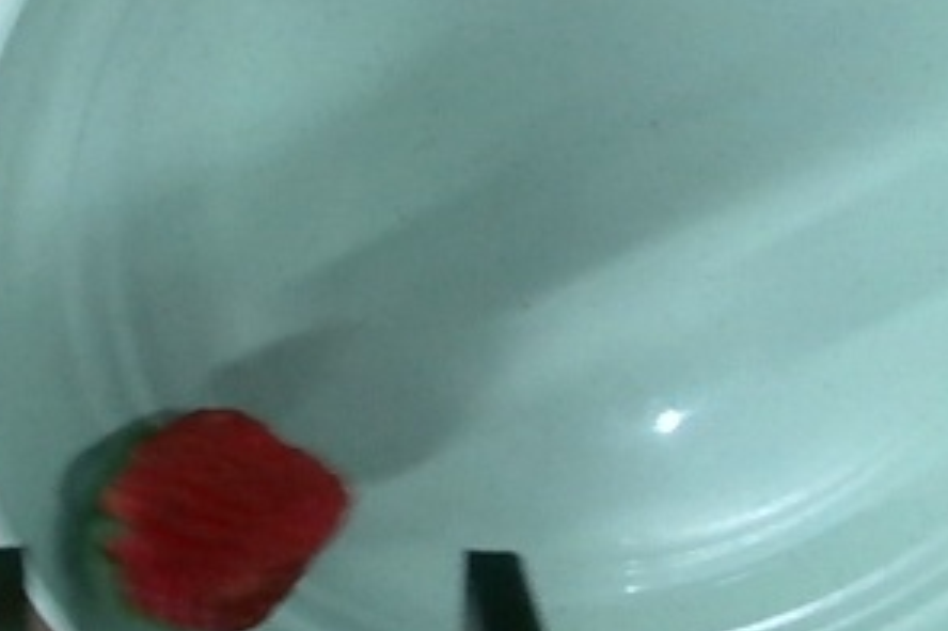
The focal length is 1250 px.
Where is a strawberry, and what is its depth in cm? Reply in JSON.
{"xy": [216, 520], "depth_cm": 17.2}
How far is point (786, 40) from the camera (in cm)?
17.2
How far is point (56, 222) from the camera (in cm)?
16.5
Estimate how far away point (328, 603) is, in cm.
20.1
